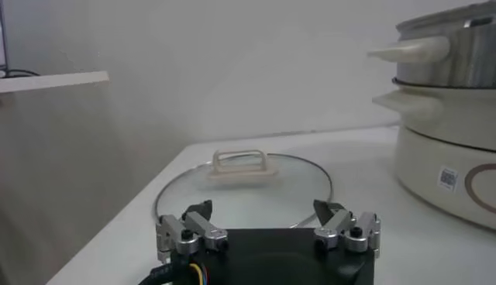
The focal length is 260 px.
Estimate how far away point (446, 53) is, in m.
0.25
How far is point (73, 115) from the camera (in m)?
0.76
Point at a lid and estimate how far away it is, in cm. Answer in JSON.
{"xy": [262, 188], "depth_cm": 42.1}
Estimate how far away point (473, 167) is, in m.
0.25
